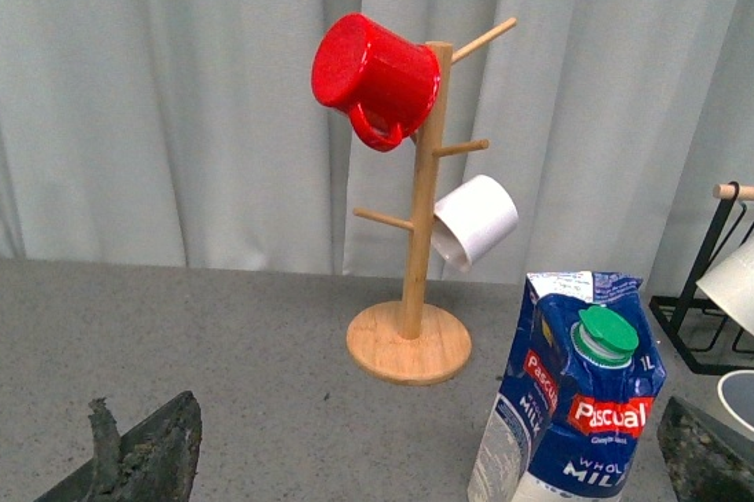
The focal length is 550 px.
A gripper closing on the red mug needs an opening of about 3.6 in.
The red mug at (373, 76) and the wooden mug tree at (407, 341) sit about 10.9 in from each other.
